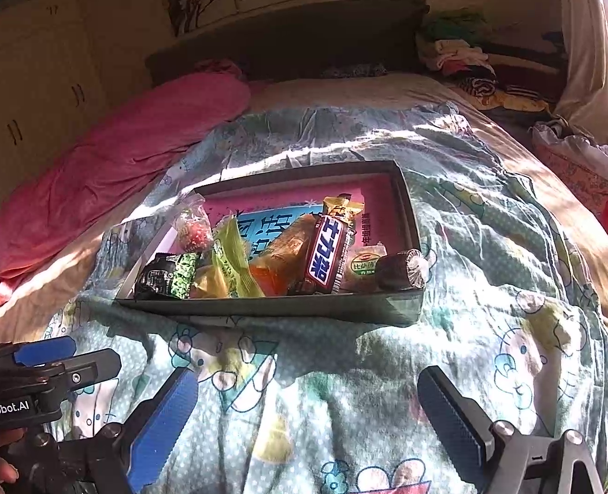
distance camera the spot at pixel x=275, y=71
[1] 19.8 cm [2] 84.2 cm [3] 173.5 cm [4] 40.9 cm
Answer: [3]
distance camera the spot at pixel x=343, y=276
[1] 21.6 cm [2] 4.7 cm [3] 13.0 cm [4] 7.8 cm
Answer: [1]
distance camera the spot at pixel x=69, y=247
[1] 22.4 cm [2] 107.0 cm [3] 48.9 cm
Answer: [3]
distance camera the spot at pixel x=330, y=328
[1] 20.4 cm [2] 13.7 cm
Answer: [1]
distance camera the spot at pixel x=493, y=360
[1] 29.3 cm [2] 15.9 cm
Answer: [2]
distance camera the spot at pixel x=464, y=245
[1] 41.4 cm [2] 24.8 cm
Answer: [2]
Give me the range from the camera to the spot at pixel x=529, y=304.
[1] 18.6 cm [2] 9.2 cm [3] 75.0 cm [4] 37.3 cm
Answer: [1]
